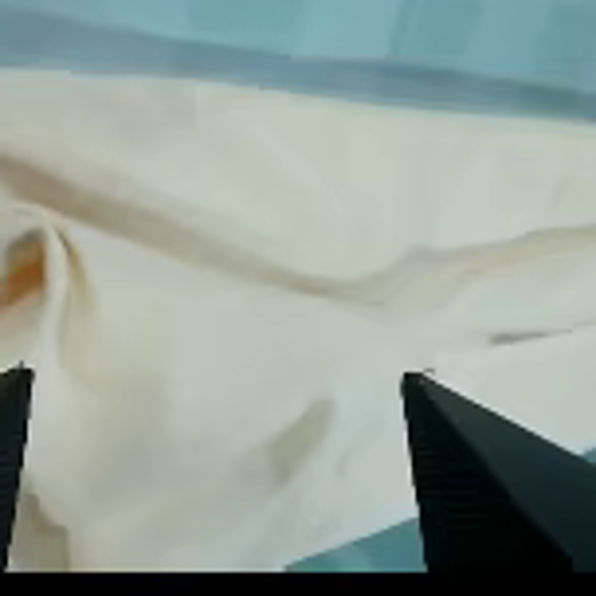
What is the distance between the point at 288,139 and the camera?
27.6cm

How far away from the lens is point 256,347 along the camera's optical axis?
0.30 m

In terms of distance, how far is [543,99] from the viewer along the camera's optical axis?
0.36 meters

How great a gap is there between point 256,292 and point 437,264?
3.47 inches

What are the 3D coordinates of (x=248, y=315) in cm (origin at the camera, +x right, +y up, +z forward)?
(-1.5, -0.6, 29.6)

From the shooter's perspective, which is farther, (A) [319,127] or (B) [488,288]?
(B) [488,288]

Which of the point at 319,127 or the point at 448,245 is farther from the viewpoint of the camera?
the point at 448,245

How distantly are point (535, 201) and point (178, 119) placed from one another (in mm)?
184

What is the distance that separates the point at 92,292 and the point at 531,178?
19.4 centimetres

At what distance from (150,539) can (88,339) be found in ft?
0.28

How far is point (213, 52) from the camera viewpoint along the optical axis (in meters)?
0.25

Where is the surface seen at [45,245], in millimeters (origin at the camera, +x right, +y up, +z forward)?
(-63, 13, 232)

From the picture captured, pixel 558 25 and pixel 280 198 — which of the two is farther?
pixel 558 25

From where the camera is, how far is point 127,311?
0.855 feet

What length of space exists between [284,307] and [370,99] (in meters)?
0.07

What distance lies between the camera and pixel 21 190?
222 mm

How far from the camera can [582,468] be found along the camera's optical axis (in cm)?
9.3

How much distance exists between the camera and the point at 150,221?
25.4cm

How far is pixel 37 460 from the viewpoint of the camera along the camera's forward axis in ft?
0.85

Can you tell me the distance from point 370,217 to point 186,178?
0.08 metres

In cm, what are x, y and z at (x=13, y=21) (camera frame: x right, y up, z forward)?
(-6.3, 6.2, 20.4)
